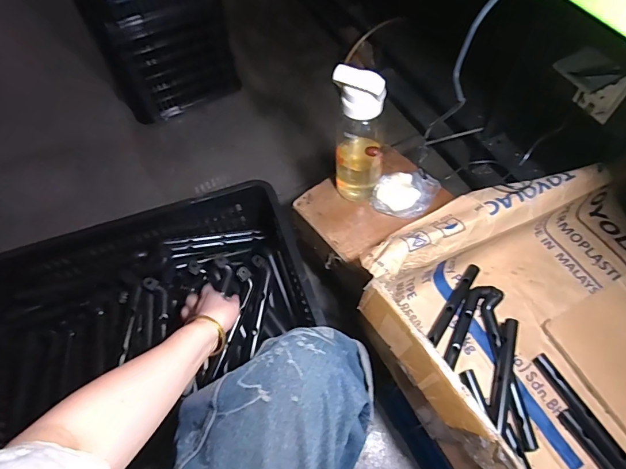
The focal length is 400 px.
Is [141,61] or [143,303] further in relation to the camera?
[141,61]

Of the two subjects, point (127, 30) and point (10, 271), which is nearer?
point (10, 271)

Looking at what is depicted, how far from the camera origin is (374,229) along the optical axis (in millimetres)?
771

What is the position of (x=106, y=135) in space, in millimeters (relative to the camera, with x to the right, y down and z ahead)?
(-644, -311, 1292)

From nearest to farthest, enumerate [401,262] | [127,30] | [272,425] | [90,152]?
1. [272,425]
2. [401,262]
3. [127,30]
4. [90,152]

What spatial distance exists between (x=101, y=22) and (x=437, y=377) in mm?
1128

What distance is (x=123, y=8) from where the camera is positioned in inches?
40.28

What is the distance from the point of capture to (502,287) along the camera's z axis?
0.704m

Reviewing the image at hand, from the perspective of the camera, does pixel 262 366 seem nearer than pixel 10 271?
Yes

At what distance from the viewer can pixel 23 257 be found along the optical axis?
709mm

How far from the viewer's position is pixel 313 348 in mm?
456

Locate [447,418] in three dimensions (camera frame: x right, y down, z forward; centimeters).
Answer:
(18.3, 24.8, 52.4)

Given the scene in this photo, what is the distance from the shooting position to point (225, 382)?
0.454 metres

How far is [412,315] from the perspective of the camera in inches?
27.10

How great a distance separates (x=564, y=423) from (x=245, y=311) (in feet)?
1.814

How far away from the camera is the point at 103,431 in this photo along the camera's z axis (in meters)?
0.380

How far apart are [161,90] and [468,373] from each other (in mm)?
1132

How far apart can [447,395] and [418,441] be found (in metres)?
0.339

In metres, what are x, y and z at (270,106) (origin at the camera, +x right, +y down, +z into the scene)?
(-0.132, -0.412, 1.287)

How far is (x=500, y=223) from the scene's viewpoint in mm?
635

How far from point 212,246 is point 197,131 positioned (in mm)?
575

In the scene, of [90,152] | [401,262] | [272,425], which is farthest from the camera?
[90,152]

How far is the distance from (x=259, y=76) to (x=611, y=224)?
3.591 ft
